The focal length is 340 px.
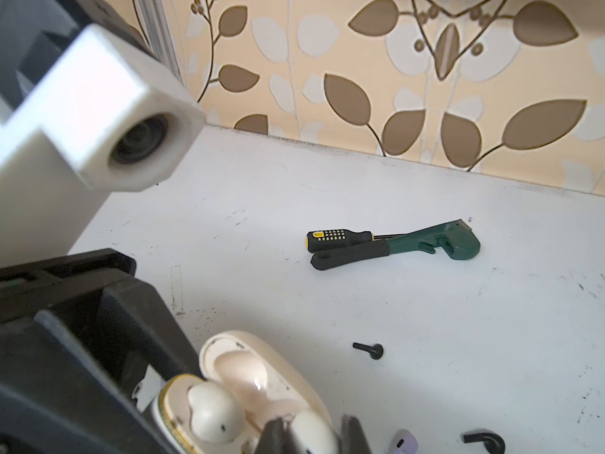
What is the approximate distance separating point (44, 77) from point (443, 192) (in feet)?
1.860

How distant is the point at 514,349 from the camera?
0.345m

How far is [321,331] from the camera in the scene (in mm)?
375

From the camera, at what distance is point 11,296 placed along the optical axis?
0.321ft

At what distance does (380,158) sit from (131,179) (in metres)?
0.604

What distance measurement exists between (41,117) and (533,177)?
695mm

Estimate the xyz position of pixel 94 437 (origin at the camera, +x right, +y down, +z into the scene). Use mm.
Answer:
(-50, 47, 79)

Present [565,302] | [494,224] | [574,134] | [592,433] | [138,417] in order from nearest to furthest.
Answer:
[138,417] → [592,433] → [565,302] → [494,224] → [574,134]

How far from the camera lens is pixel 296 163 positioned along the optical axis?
0.664 meters

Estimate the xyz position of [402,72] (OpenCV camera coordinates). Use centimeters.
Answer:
(17.6, -25.0, 59.9)

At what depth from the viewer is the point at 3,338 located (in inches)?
3.24

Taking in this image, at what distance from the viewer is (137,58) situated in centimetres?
8.8

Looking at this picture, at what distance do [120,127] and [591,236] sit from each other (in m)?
0.591

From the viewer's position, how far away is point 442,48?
0.553 metres

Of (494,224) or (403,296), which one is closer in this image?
(403,296)

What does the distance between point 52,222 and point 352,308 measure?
0.333m

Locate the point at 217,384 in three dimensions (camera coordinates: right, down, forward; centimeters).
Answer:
(-2.6, 4.5, 10.1)

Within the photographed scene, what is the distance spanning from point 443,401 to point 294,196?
0.367m

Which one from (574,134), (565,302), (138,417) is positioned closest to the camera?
(138,417)

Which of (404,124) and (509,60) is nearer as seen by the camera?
(509,60)

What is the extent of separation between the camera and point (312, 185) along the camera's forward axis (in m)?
0.603

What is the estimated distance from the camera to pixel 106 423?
0.272 feet

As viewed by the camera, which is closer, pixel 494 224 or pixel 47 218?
pixel 47 218
